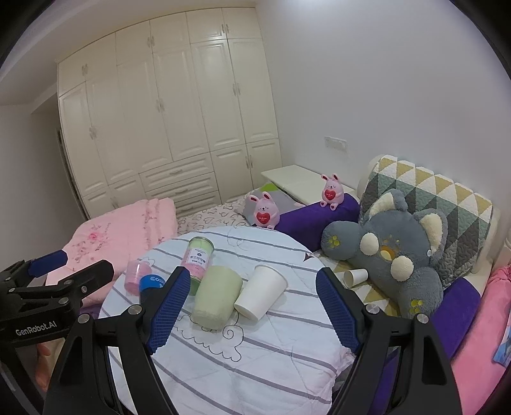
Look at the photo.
To fit around the white cup at (267, 282), the fingers should spread 2.3 inches.
Comparing the grey plush toy and the can, the more distant object is the grey plush toy.
The real-world distance between the can at (199, 250) and the grey plush toy at (398, 245) is approximately 26.0 inches.
